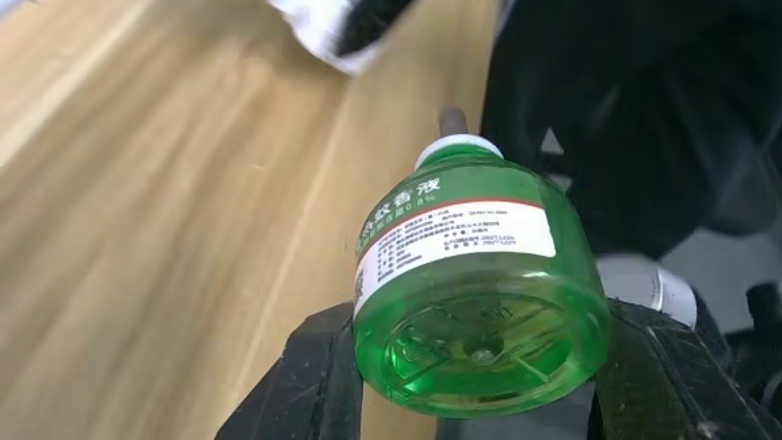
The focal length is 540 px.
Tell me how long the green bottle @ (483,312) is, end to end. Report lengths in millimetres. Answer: around 56 millimetres
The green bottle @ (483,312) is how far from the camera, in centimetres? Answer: The green bottle @ (483,312) sits about 8.1 centimetres away.
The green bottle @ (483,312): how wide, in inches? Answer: I'd put it at 1.5 inches.
